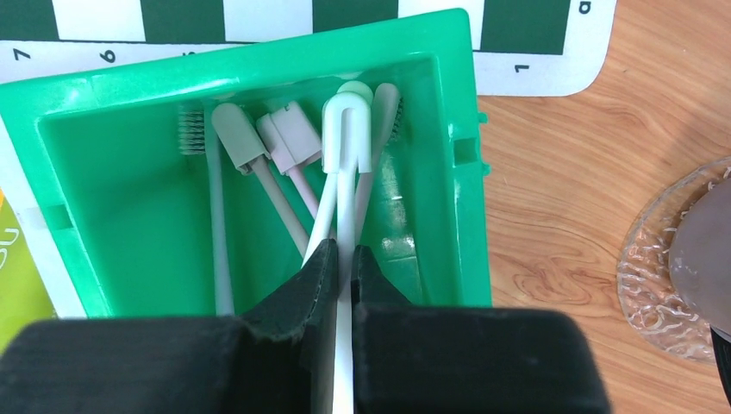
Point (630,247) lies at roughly 0.191 m from the camera.
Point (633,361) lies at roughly 0.212 m from the camera.
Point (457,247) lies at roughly 0.106 m from the camera.
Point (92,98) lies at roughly 0.091 m from the camera.
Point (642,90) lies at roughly 0.170 m from the camera.
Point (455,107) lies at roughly 0.095 m from the camera.
